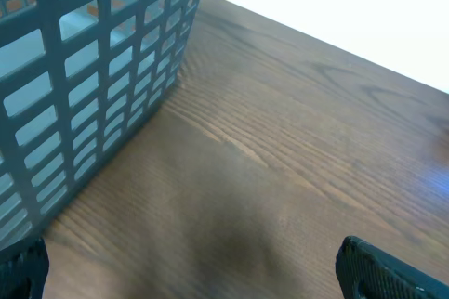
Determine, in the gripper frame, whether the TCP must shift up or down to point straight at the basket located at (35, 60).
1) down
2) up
2

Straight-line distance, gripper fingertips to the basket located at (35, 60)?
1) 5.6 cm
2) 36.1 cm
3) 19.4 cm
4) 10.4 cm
4

